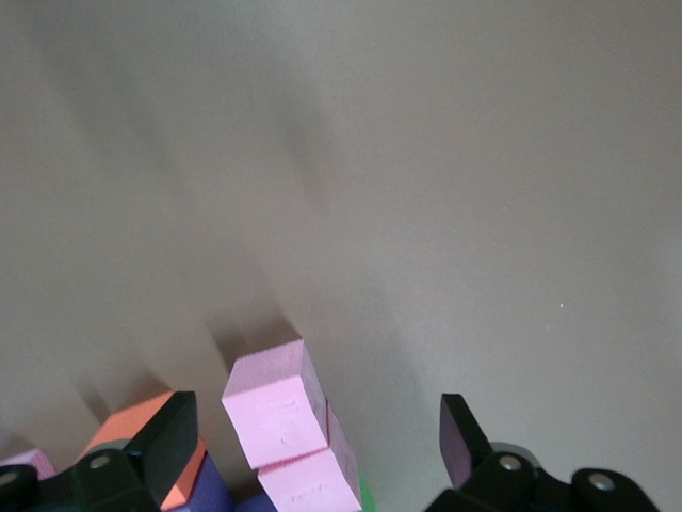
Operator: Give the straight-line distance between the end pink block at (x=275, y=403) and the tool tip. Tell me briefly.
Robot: The distance from the fingertips to the end pink block at (x=275, y=403) is 5.3 in.
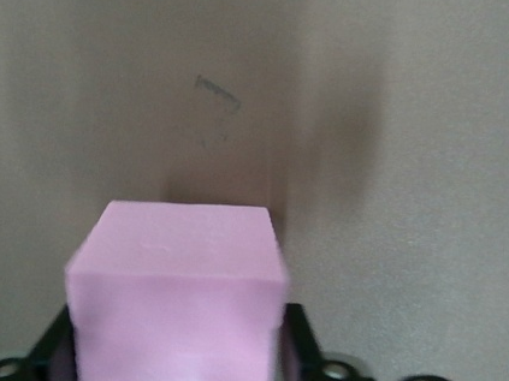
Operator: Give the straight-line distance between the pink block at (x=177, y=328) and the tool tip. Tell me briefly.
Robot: The distance from the fingertips to the pink block at (x=177, y=328) is 1.4 in.
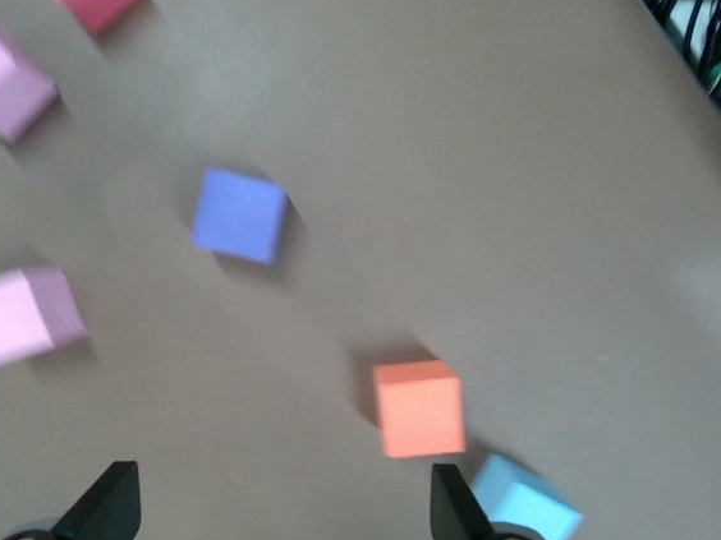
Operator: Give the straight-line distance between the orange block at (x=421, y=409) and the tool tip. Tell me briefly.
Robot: The distance from the fingertips to the orange block at (x=421, y=409) is 9.8 in.
